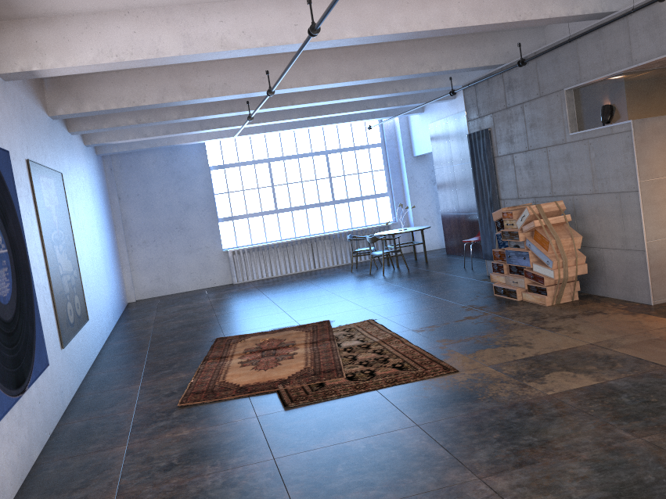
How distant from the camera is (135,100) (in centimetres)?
979

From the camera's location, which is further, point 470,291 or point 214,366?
point 470,291

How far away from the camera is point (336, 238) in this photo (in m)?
17.8

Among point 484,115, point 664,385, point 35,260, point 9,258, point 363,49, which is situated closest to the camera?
point 664,385

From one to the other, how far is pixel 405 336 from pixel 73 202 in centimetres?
553

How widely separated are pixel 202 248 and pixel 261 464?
42.1 ft

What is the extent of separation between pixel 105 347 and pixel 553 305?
22.1 feet

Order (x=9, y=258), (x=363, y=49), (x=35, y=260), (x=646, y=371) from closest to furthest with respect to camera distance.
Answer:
(x=646, y=371) → (x=9, y=258) → (x=35, y=260) → (x=363, y=49)

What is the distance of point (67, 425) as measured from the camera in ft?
22.1

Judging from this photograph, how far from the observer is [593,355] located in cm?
634

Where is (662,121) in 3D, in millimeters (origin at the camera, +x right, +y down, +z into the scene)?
(3774, -1466, 7916)

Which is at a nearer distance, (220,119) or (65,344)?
(65,344)

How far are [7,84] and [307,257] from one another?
1104cm

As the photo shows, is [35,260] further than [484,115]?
No

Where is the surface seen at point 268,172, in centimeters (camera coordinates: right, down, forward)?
(-166, -197, 1774)

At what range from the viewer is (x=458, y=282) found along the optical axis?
39.2 feet

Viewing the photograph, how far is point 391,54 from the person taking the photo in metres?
10.6

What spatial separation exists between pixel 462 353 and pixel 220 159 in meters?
11.7

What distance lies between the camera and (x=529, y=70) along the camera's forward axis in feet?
32.1

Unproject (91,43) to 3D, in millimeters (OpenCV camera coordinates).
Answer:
(-2416, -2065, 6969)

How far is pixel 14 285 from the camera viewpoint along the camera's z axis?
6.04 meters

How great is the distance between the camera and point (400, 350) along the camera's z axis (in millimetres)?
7590

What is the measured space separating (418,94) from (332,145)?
3.89m
